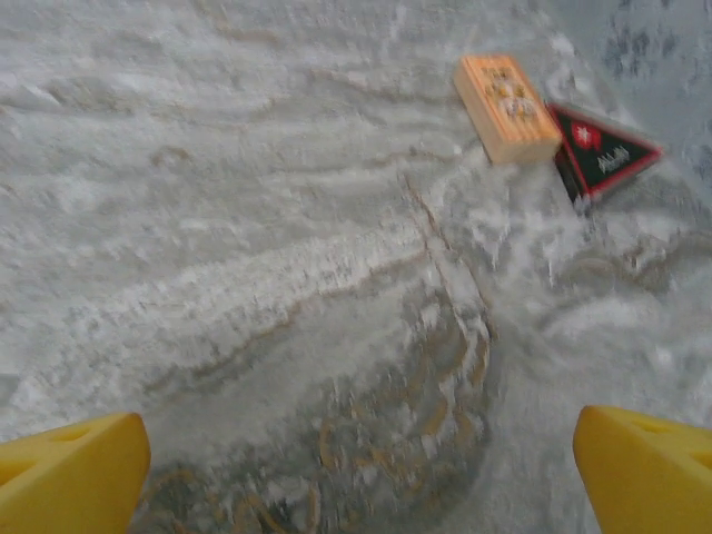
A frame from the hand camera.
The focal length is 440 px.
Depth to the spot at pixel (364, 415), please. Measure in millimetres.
Its depth is about 132 mm.

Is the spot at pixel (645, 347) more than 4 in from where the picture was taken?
Yes.

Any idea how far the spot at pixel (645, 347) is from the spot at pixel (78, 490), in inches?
The distance is about 6.9 in.

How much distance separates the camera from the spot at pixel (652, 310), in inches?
Estimated at 6.5 in.

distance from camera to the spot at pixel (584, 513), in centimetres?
Depth: 12.6 cm.

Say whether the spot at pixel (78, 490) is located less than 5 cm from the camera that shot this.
No.

